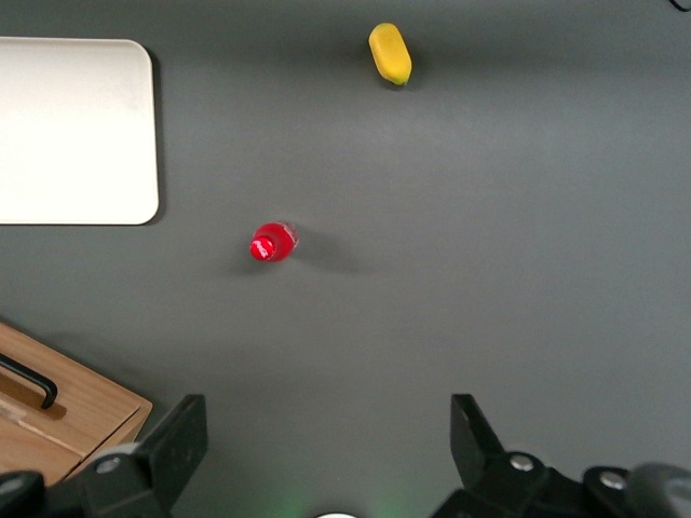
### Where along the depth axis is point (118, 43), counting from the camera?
It's 60.9 cm away.

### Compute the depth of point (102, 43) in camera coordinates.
About 60.8 cm from the camera.

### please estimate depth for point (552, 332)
It's roughly 70.4 cm from the lens.

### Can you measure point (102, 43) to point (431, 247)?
I get 58.4 cm.

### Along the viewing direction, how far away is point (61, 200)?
It's about 63.2 cm away.

